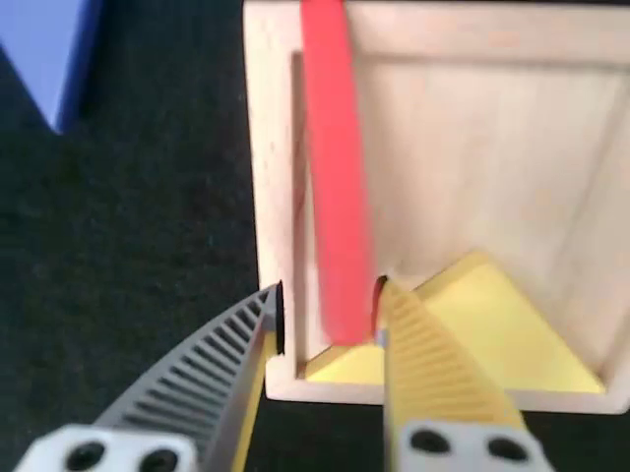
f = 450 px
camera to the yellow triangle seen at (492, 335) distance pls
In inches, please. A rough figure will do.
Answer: 5 inches.
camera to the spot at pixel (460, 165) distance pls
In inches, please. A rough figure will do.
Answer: 5 inches.
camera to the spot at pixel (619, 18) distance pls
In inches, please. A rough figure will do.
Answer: 4 inches.
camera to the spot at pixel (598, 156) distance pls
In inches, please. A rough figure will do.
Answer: 5 inches.
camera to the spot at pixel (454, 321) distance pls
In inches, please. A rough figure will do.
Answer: 5 inches.
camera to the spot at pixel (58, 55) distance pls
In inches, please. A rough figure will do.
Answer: 4 inches.
